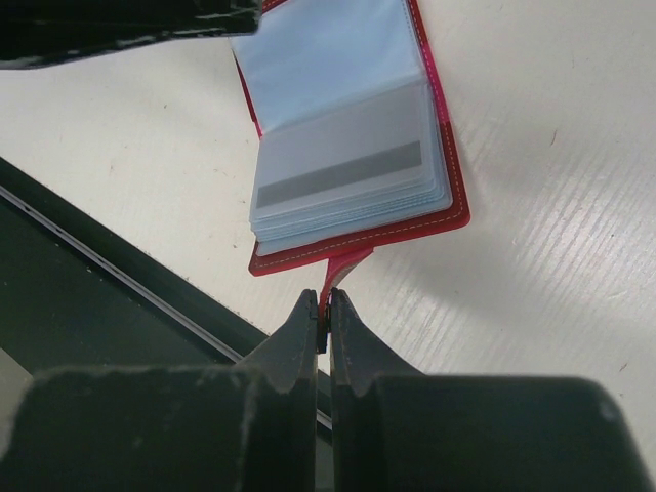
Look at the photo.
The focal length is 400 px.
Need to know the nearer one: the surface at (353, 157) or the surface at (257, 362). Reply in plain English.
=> Out of the surface at (353, 157) and the surface at (257, 362), closest to the camera is the surface at (257, 362).
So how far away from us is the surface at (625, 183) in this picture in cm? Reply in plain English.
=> The distance from the camera to the surface at (625, 183) is 16.8 centimetres.
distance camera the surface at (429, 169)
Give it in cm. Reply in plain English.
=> The camera sees the surface at (429, 169) at a depth of 16.4 centimetres.
